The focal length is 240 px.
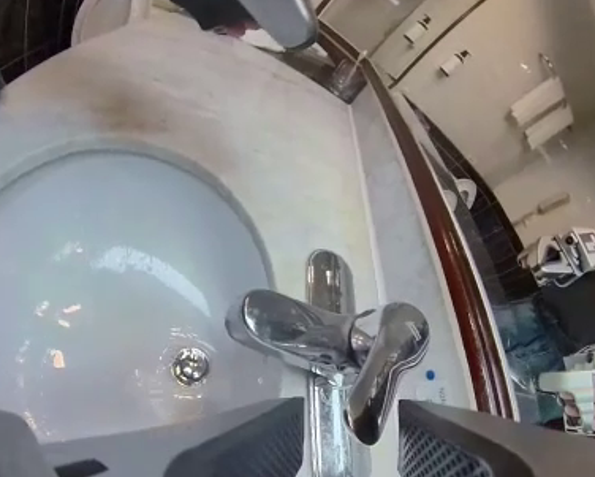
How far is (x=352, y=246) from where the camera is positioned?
343mm

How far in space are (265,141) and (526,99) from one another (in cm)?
156.4

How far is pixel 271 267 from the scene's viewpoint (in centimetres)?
26.1

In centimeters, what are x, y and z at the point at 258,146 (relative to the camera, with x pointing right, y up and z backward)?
(-6.2, 14.1, -37.2)

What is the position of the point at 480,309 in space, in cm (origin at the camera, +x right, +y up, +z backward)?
(17.8, -6.6, -18.4)

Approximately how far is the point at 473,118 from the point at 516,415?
1.606 meters

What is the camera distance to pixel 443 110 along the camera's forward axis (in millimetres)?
1171

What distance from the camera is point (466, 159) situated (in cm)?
136.1

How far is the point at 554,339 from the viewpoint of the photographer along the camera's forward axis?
0.369 metres

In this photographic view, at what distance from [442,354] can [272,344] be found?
0.632 ft

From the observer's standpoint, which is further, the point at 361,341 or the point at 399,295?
the point at 399,295

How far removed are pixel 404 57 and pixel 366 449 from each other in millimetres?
1494

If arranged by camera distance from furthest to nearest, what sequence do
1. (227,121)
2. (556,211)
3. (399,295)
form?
(556,211) > (227,121) > (399,295)

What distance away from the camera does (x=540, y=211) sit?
1.093 metres

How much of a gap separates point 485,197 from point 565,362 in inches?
56.91

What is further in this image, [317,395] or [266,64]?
[266,64]

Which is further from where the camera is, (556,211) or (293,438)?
(556,211)

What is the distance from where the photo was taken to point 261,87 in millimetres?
496

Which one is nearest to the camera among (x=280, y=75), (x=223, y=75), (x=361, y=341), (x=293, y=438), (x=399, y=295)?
(x=293, y=438)

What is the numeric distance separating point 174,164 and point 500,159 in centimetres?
187.0

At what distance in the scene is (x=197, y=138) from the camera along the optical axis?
1.036 feet

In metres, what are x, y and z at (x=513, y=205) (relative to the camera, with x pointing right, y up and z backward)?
(1.501, 0.300, -1.286)

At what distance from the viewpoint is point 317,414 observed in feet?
0.599
